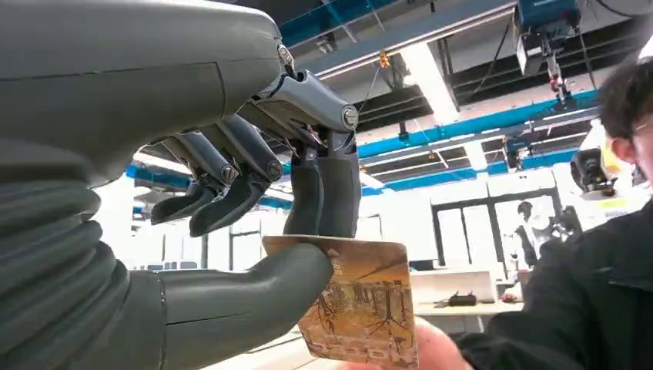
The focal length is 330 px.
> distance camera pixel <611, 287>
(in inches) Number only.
17
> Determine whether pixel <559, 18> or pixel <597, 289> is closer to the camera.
pixel <597, 289>
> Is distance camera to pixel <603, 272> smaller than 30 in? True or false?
True
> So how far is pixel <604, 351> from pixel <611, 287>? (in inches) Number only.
3
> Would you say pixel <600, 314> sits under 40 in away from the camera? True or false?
True
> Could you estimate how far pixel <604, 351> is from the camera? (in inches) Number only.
17
